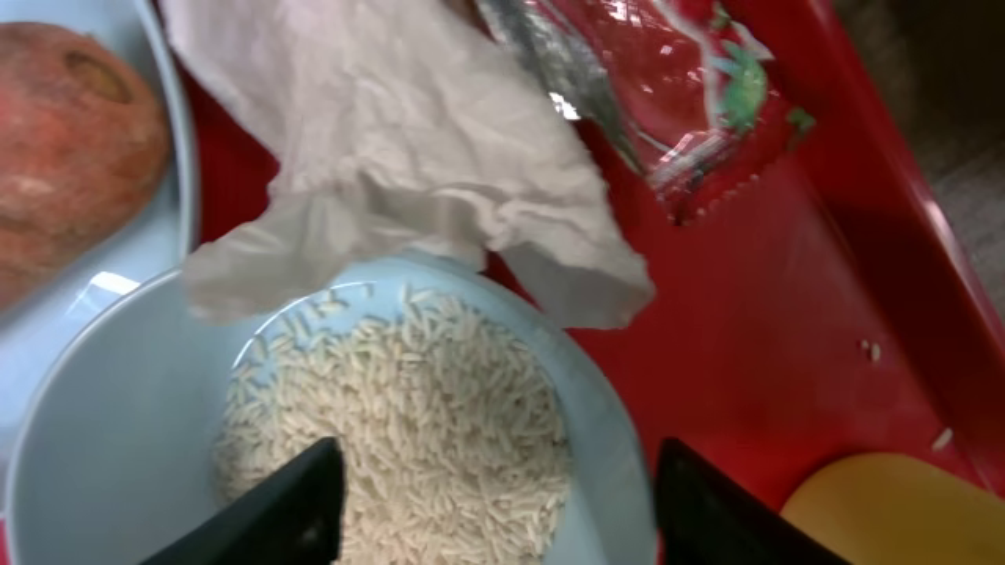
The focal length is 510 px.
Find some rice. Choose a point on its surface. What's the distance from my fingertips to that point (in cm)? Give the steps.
Where the fingertips would meet: at (498, 464), depth: about 9.5 cm
Rice: at (424, 386), depth: about 11.9 cm
Ahead = object depth - fingertip depth = 11.9 - 9.5 = 2.4 cm
Right of the fingertips: about -1.7 cm
Down from the fingertips: about -1.0 cm
Straight-line distance = sqrt(ahead^2 + right^2 + down^2) = sqrt(2.4^2 + (-1.7)^2 + (-1.0)^2) = 3.1 cm
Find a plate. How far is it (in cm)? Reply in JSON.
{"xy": [145, 250], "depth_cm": 12.2}
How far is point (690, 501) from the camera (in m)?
0.077
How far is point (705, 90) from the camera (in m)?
0.104
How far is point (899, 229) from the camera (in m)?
0.124
